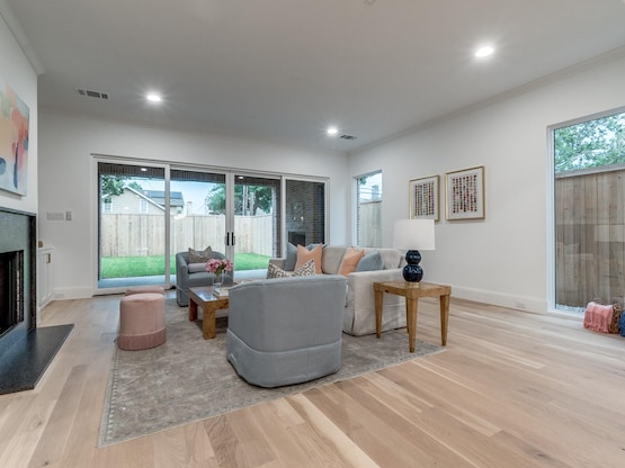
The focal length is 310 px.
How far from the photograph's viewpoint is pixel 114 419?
1631mm

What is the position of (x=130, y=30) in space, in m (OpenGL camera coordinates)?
(-1.67, 1.86, -2.79)

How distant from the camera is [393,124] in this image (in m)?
5.32

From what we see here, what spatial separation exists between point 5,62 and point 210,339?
3.01 meters

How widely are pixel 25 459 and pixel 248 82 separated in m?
3.80

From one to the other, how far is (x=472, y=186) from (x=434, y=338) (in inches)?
102

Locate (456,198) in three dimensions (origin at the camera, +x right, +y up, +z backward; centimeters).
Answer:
(222, 55, -481)

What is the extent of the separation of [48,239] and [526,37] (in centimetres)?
645

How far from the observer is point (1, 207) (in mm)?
2306

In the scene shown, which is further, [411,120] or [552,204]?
[411,120]

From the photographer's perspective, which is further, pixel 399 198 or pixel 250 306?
pixel 399 198

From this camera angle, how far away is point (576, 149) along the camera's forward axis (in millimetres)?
3711

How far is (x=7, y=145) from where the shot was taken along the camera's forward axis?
2.48 m

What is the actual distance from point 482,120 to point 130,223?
5.71 meters

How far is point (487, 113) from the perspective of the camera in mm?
4423

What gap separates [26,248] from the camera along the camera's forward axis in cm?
289

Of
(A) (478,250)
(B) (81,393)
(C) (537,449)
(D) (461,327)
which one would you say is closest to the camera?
(C) (537,449)

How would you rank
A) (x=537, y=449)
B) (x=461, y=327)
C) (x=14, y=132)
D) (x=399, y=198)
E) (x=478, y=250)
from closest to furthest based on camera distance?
(x=537, y=449) < (x=14, y=132) < (x=461, y=327) < (x=478, y=250) < (x=399, y=198)

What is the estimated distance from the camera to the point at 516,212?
4085mm

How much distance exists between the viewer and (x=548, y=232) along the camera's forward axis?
12.5 ft

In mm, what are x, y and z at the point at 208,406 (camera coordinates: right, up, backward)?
(-599, -997, -1764)

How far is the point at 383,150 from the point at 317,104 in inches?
87.6
